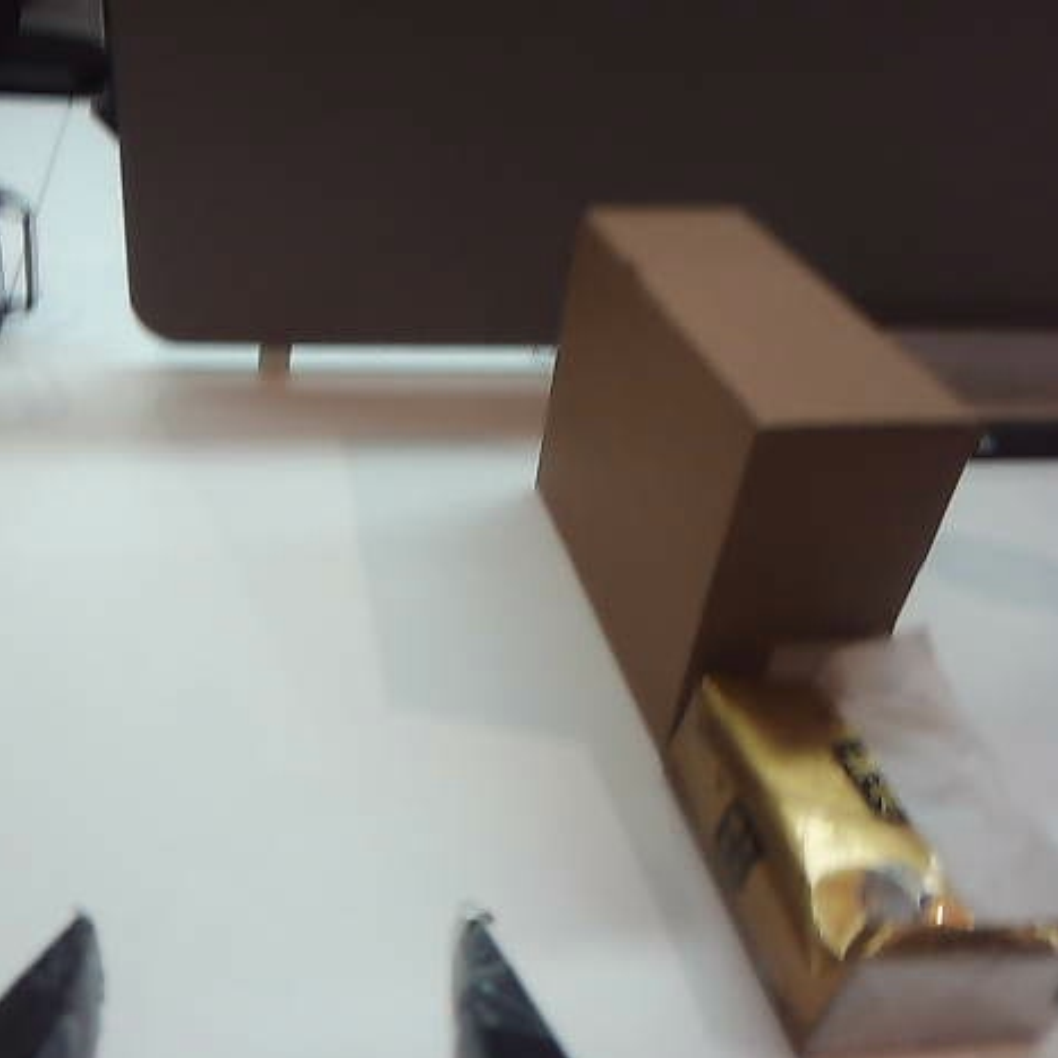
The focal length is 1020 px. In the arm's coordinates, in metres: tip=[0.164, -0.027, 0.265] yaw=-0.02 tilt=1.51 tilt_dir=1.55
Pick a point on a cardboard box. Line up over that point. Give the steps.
Cardboard box: pixel (753, 458)
Going straight down, the gripper lands: below the image
Offset right in the image ≈ 0.150 m
Offset up in the image ≈ 0.284 m
Image right, in the arm's axes = (cos(yaw), sin(yaw)) = (cos(-0.02), sin(-0.02)) = (1.000, -0.020)
Image up, in the arm's axes = (-sin(yaw), cos(yaw)) = (0.020, 1.000)
Move = offset right * image right + offset up * image up = 0.150 * (1.000, -0.020) + 0.284 * (0.020, 1.000) = (0.156, 0.281) m
New position = tip + move = (0.164, -0.027) + (0.156, 0.281) = (0.320, 0.254) m
Distance to move = sqrt(0.156^2 + 0.281^2) = 0.321 m
Lined up before the move (within 0.02 m)? 0.321 >= 0.02, so no
